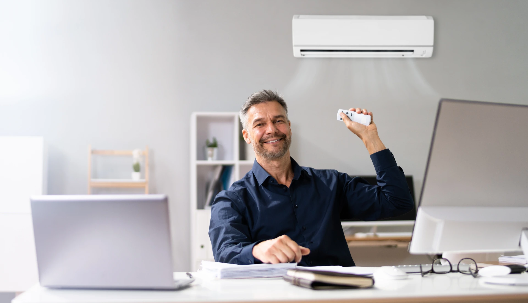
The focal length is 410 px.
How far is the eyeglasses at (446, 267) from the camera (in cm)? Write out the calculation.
Opposite edges: (421, 269), (478, 270)
Real span ≈ 16.2 cm
Span in pixels = √((478 − 421)² + (270 − 269)²) = 57 px
Distance from the camera = focal length × real span ÷ span in pixels = 410 × 16.2 ÷ 57 = 116.5 cm
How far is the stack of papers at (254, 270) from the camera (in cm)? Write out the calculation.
Opposite edges: (201, 265), (295, 267)
Real span ≈ 24.7 cm
Span in pixels = √((295 − 201)² + (267 − 265)²) = 94 px
Distance from the camera = focal length × real span ÷ span in pixels = 410 × 24.7 ÷ 94 = 107.7 cm
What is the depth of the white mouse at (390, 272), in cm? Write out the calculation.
Opposite edges: (373, 273), (406, 273)
Real span ≈ 8.4 cm
Span in pixels = 406 − 373 = 33 px
Distance from the camera = focal length × real span ÷ span in pixels = 410 × 8.4 ÷ 33 = 104.4 cm
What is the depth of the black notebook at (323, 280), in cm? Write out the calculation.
Opposite edges: (283, 277), (373, 284)
Real span ≈ 19.5 cm
Span in pixels = √((373 − 283)² + (284 − 277)²) = 90 px
Distance from the camera = focal length × real span ÷ span in pixels = 410 × 19.5 ÷ 90 = 88.8 cm
